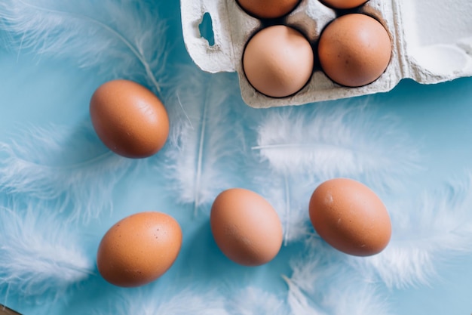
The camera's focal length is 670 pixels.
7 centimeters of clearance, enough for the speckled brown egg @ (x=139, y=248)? yes
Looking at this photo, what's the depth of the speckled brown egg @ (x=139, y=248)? The speckled brown egg @ (x=139, y=248) has a depth from the camera of 39.6 centimeters.
